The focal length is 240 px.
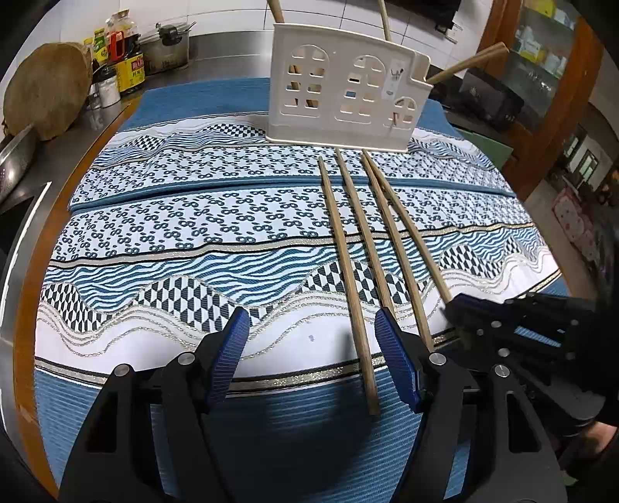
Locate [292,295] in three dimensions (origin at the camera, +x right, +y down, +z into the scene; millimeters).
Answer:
(-13, 30, 158)

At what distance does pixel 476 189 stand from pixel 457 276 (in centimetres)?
18.0

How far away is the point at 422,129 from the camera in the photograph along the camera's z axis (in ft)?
1.210

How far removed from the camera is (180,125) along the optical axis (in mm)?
265

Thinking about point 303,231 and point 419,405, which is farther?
point 303,231

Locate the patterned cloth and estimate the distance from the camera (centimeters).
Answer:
[194, 217], 18.2 centimeters

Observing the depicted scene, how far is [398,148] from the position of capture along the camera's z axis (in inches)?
11.28

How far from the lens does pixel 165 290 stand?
14.4 centimetres

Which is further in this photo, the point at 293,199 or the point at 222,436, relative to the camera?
the point at 293,199

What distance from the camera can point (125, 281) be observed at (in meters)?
0.139

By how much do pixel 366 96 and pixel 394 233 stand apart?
0.506ft

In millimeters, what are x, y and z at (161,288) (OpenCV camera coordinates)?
(-107, 27, 144)

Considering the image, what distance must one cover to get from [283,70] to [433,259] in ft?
0.761

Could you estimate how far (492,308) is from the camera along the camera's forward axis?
0.132 m

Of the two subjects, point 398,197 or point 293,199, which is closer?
point 293,199

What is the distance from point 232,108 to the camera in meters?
0.307

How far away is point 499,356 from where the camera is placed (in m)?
0.097

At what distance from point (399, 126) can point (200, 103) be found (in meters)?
0.310
